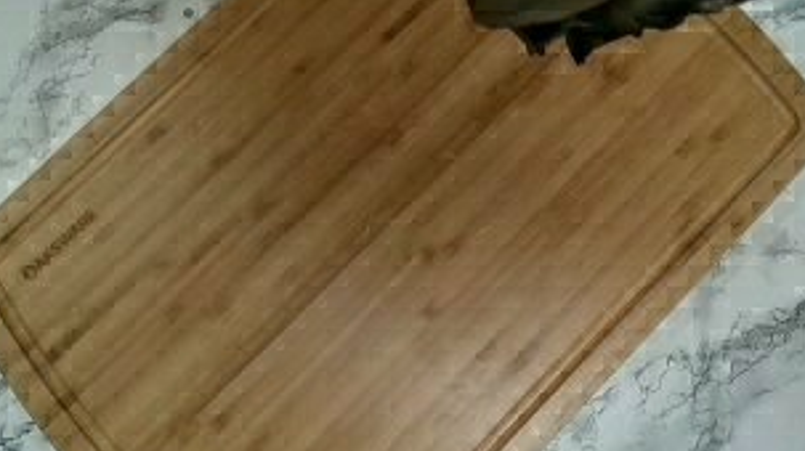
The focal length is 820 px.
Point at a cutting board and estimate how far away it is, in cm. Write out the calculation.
Pixel: (397, 242)
Edge pixels: (200, 21), (571, 416)
Apparent size = √((571 − 200)² + (416 − 21)²) = 542 px
Actual size ≈ 29.5 cm
Depth = focal length × actual size / apparent size = 820 × 29.5 / 542 = 44.6 cm
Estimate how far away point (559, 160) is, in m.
0.438
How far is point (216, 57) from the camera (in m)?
0.459
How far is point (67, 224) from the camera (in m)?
0.445
